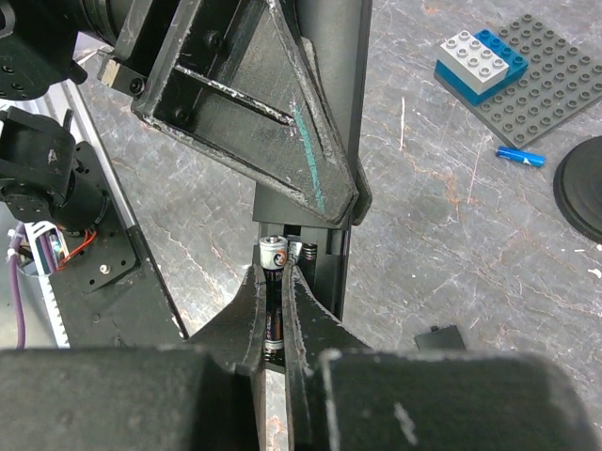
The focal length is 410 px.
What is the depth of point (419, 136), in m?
0.438
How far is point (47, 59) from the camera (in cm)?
21.8
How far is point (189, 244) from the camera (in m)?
0.446
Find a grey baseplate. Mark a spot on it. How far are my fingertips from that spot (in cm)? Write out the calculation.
Where the fingertips would meet: pixel (276, 273), depth: about 14.9 cm
Grey baseplate: pixel (565, 80), depth: about 41.9 cm
Forward = object depth - fingertip depth = 41.9 - 14.9 = 27.0 cm
Right of the fingertips: about 29.8 cm
Down from the fingertips: about -16.9 cm
Straight-line distance = sqrt(forward^2 + right^2 + down^2) = sqrt(27.0^2 + 29.8^2 + (-16.9)^2) = 43.6 cm
